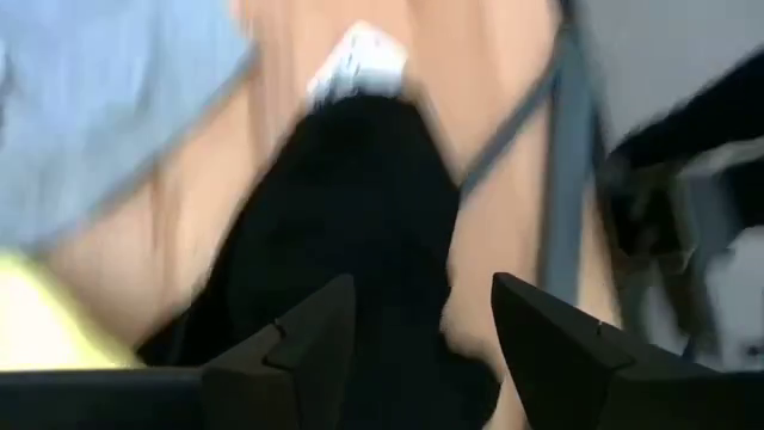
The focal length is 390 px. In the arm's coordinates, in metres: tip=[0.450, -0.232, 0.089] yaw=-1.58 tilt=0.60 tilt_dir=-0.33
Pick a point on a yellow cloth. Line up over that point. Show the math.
Yellow cloth: pixel (51, 338)
Where the gripper would land: (382, 291)
Error right in the picture ≈ -0.122 m
Error up in the picture ≈ -0.016 m
Picture right, in the arm's axes = (cos(yaw), sin(yaw)) = (cos(-1.58), sin(-1.58)) = (-0.009, -1.000)
Picture up, in the arm's axes = (-sin(yaw), cos(yaw)) = (1.000, -0.009)
Move = error right · picture right + error up · picture up = -0.122 · (-0.009, -1.000) + (-0.016) · (1.000, -0.009) = (-0.015, 0.122) m
New position = tip + move = (0.450, -0.232) + (-0.015, 0.122) = (0.435, -0.110) m
Distance to move = √((-0.015)² + 0.122²) = 0.123 m
Already lined up (within 0.02 m)? 0.123 ≥ 0.02, so no
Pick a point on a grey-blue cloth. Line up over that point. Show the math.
Grey-blue cloth: pixel (117, 66)
Where the gripper would land: (382, 291)
Error right in the picture ≈ -0.122 m
Error up in the picture ≈ 0.104 m
Picture right, in the arm's axes = (cos(yaw), sin(yaw)) = (cos(-1.58), sin(-1.58)) = (-0.009, -1.000)
Picture up, in the arm's axes = (-sin(yaw), cos(yaw)) = (1.000, -0.009)
Move = error right · picture right + error up · picture up = -0.122 · (-0.009, -1.000) + 0.104 · (1.000, -0.009) = (0.105, 0.121) m
New position = tip + move = (0.450, -0.232) + (0.105, 0.121) = (0.555, -0.111) m
Distance to move = √(0.105² + 0.121²) = 0.160 m
Already lined up (within 0.02 m)? 0.160 ≥ 0.02, so no
